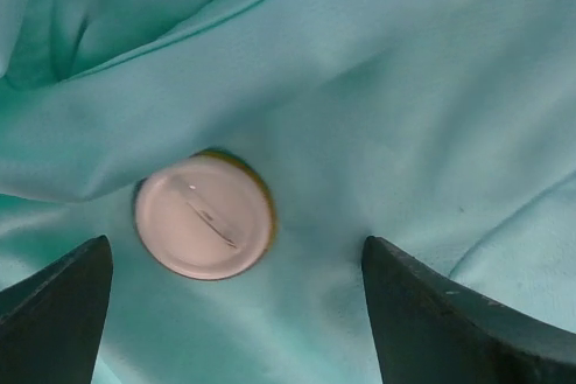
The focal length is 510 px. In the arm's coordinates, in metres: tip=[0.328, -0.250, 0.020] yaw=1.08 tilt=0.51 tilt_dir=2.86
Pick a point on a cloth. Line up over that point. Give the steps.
Cloth: at (452, 64)
Spot straight below the gripper: (237, 251)
Gap right in the picture ≈ 0.052 m
Gap up in the picture ≈ 0.055 m
Picture right, in the arm's axes = (cos(yaw), sin(yaw)) = (cos(1.08), sin(1.08)) = (0.471, 0.882)
Picture up, in the arm's axes = (-sin(yaw), cos(yaw)) = (-0.882, 0.471)
Move = gap right × picture right + gap up × picture up = 0.052 × (0.471, 0.882) + 0.055 × (-0.882, 0.471) = (-0.024, 0.072) m
New position = tip + move = (0.328, -0.250) + (-0.024, 0.072) = (0.304, -0.178) m
Length of the move = √((-0.024)² + 0.072²) = 0.076 m
Lined up already (within 0.02 m)? 0.076 ≥ 0.02, so no
